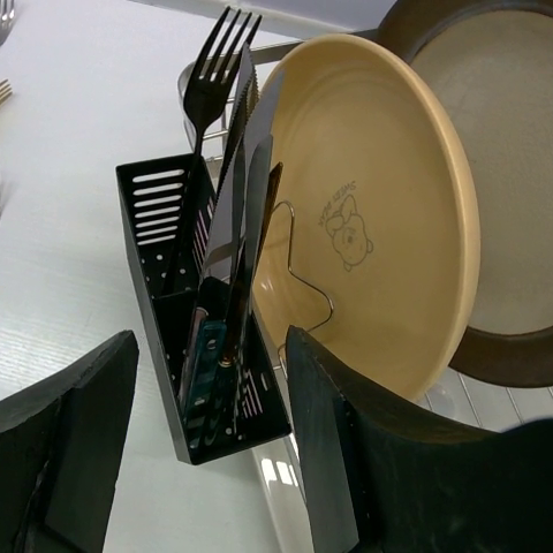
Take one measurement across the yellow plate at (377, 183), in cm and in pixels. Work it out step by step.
Physical span ≈ 16.2 cm
Edge pixels: (336, 35), (423, 392)
Span in pixels = sqrt((423 - 336)^2 + (392 - 35)^2) = 367 px
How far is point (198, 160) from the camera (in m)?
0.249
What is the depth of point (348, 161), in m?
0.250
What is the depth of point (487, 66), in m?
0.232
